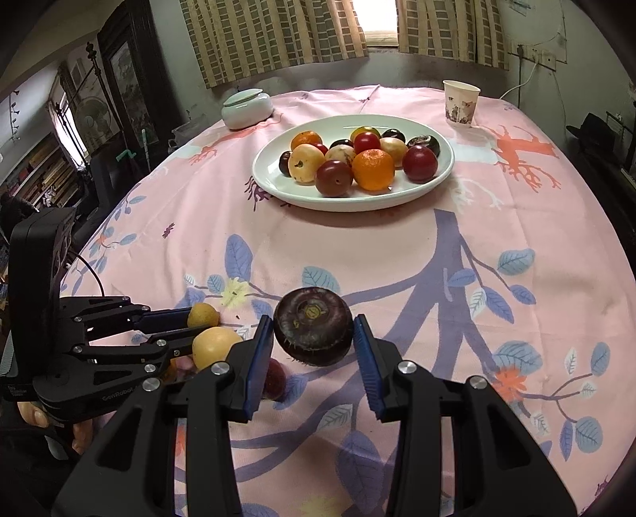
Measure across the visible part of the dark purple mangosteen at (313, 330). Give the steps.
True size ≈ 4.1 cm
Opposite edges: (313, 286), (313, 366)
Apparent size = 366 - 286 = 80 px
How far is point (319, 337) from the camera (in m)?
0.111
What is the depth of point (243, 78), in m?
1.065
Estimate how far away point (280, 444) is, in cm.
12.0
